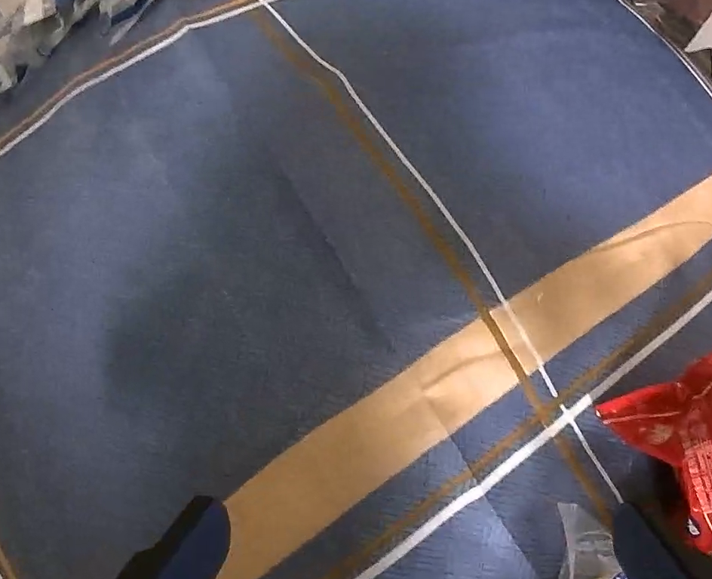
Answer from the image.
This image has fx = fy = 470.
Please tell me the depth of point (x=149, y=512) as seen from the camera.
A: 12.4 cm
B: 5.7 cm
A: 12.4 cm
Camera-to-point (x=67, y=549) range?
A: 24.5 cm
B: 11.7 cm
B: 11.7 cm
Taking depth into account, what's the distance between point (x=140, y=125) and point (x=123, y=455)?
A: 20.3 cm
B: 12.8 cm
B: 12.8 cm
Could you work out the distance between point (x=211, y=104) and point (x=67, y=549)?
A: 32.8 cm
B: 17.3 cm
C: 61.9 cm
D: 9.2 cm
B: 17.3 cm
